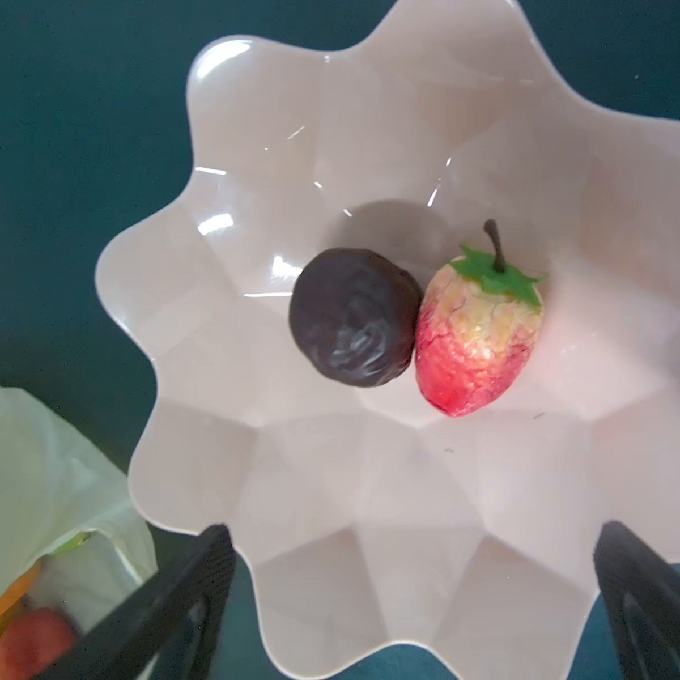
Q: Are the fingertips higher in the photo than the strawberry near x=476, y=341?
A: No
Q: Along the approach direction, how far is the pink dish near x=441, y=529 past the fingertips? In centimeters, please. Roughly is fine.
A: Around 6 cm
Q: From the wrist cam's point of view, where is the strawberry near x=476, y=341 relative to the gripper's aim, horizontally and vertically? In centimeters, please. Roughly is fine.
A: 3 cm to the right; 2 cm up
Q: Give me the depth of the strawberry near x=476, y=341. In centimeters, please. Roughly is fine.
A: Around 14 cm
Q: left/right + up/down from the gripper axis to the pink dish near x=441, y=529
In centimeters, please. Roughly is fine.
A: 2 cm to the right; 7 cm down
